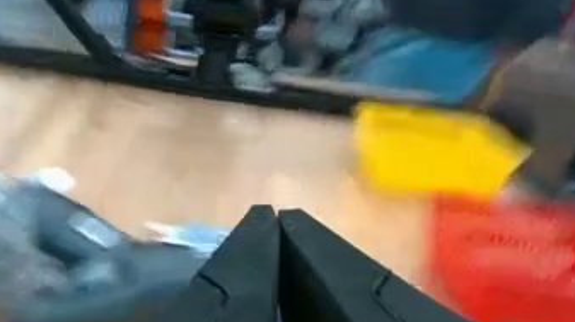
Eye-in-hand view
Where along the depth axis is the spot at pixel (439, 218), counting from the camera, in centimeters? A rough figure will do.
43 cm.
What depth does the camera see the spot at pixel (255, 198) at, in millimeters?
497 mm.
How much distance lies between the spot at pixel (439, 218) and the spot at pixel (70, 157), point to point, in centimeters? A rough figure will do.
31 cm.
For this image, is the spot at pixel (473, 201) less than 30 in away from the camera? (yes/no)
Yes.
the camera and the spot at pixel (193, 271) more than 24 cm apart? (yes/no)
Yes.
